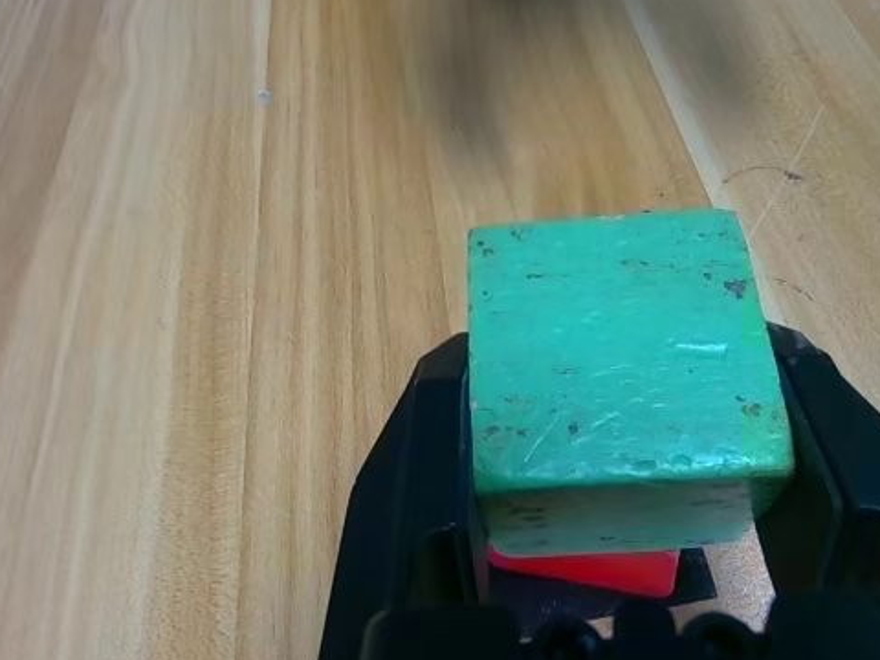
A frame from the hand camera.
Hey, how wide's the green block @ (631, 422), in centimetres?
4.2 cm.

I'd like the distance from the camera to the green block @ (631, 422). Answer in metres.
0.096 m.

